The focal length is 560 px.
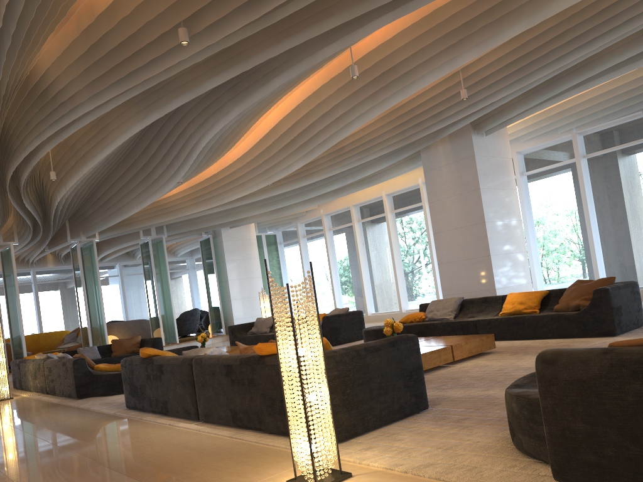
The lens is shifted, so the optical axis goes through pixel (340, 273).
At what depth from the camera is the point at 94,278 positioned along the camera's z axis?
1543 centimetres

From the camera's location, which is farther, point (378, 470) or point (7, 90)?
point (7, 90)

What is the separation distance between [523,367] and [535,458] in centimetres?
272

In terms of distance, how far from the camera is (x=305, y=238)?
18.7 meters

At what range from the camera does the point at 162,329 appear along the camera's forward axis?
1621cm

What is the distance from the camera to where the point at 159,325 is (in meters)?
16.2

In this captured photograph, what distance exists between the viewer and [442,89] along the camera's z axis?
28.2 feet

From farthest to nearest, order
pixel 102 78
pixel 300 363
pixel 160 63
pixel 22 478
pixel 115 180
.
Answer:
pixel 115 180, pixel 102 78, pixel 160 63, pixel 22 478, pixel 300 363

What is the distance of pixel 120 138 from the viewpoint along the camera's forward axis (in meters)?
7.87

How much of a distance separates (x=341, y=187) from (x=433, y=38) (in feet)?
25.9

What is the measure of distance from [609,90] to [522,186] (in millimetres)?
2791

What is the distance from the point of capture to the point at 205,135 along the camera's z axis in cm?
844

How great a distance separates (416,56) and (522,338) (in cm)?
385

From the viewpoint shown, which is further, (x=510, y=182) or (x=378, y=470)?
(x=510, y=182)

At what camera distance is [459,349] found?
6.10 m

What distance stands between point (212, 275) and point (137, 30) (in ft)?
41.6

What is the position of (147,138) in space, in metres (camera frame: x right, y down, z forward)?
(-3.25, -2.26, 9.34)

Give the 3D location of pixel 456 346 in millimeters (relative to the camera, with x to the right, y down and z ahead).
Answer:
(1257, 802, 6065)

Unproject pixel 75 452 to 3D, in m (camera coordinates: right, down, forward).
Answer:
(-2.14, 1.44, 4.49)

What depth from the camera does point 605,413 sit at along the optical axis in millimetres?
2146

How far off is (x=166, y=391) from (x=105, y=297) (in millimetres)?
18797

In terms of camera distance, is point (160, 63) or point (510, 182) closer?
point (160, 63)

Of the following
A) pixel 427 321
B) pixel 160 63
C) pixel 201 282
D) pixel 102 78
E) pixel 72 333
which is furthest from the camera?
pixel 201 282
